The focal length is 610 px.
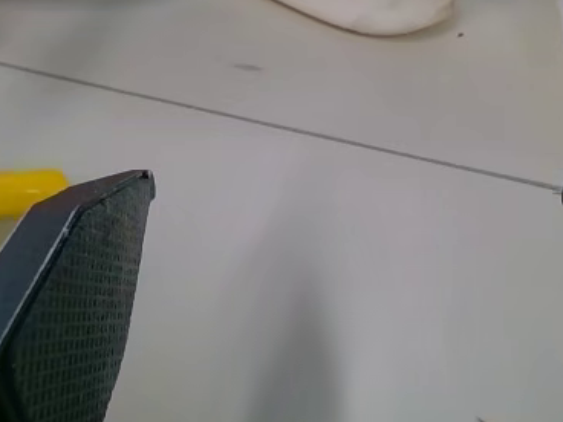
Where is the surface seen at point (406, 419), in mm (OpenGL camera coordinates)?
(30, -51, -149)

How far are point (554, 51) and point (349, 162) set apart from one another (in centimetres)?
16.5

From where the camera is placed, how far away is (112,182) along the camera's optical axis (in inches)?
3.59

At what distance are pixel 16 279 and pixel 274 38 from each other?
0.244 meters

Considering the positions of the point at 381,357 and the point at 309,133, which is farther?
the point at 309,133

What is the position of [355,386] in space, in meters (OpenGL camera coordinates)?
(0.019, -0.044, -0.155)

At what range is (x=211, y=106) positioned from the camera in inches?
9.59

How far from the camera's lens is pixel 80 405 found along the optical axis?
0.241 feet

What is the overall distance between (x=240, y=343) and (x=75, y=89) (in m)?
0.139

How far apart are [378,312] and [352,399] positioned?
0.028 m

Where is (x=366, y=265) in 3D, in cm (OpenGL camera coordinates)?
(2.6, -1.6, -18.4)

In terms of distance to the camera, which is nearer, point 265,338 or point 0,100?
point 265,338

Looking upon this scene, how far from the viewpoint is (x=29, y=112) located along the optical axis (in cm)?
22.9

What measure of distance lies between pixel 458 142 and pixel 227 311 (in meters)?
0.127

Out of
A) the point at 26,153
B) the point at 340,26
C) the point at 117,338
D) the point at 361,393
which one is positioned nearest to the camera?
the point at 117,338

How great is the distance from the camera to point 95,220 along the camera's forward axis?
0.078 meters

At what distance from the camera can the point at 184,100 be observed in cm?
24.5

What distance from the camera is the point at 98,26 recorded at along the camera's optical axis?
28.2 cm

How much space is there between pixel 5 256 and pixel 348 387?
0.104 meters

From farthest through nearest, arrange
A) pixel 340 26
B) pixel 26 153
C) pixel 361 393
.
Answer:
pixel 340 26, pixel 26 153, pixel 361 393

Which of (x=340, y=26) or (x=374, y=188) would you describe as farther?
(x=340, y=26)

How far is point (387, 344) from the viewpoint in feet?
0.539

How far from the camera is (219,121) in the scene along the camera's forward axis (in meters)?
0.237
